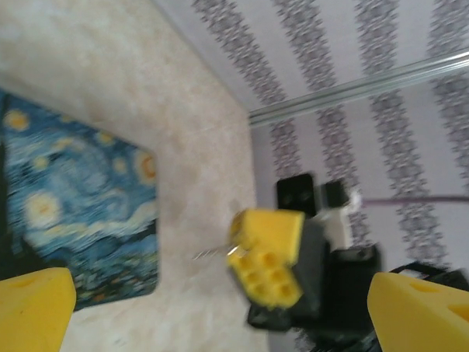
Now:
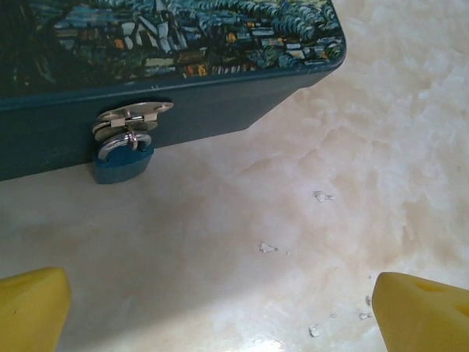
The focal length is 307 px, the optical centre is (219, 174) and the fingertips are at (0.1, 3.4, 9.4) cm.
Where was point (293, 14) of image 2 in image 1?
[141, 267]
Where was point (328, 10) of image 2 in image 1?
[155, 264]
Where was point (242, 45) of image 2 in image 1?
[117, 285]
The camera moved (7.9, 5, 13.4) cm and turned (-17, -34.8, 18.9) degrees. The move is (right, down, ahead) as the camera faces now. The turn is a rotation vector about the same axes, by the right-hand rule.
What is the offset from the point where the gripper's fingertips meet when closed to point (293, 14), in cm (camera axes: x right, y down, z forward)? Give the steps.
Match in image 1: (141, 267)
Lens distortion: small
Without the rotation = (141, 267) rotated by (17, 34.8, -18.9) degrees = (351, 163)
Shift in y = 163 - 14 = 149 px
Pixels from centre = 163 - 174 = -11 px
Depth = (focal length * move down - pixels from centre * move ahead) / shift = (307 * 5 - (-11) * 13.4) / 149 = (1535 - (-147.4)) / 149 = 1682.4 / 149 = 11.3 cm
Right of the camera = (x - centre x) * depth / focal length = (293 - 219) * 11.3 / 307 = 2.7 cm
Down from the camera = (y - centre y) * depth / focal length = (14 - 174) * 11.3 / 307 = -5.9 cm
From the fingertips = (right, down, depth) - fingertips = (2.7, -5.9, 11.3) - (0.1, 3.4, 9.4) = (2.6, -9.3, 1.9) cm
Between the fingers? no
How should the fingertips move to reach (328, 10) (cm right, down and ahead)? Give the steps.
Match in image 1: (155, 264)
Lens distortion: small
Without the rotation = (155, 264) rotated by (17, 34.8, -18.9) degrees = (366, 156)
Shift in y = 156 - 10 = 146 px
Pixels from centre = 156 - 174 = -18 px
Depth = (focal length * move down - pixels from centre * move ahead) / shift = (307 * 5 - (-18) * 13.4) / 146 = (1535 - (-241.2)) / 146 = 1776.2 / 146 = 12.2 cm
Right of the camera = (x - centre x) * depth / focal length = (328 - 219) * 12.2 / 307 = 4.3 cm
Down from the camera = (y - centre y) * depth / focal length = (10 - 174) * 12.2 / 307 = -6.5 cm
From the fingertips = (right, down, depth) - fingertips = (4.3, -6.5, 12.2) - (0.1, 3.4, 9.4) = (4.2, -9.9, 2.8) cm
Between the fingers? no
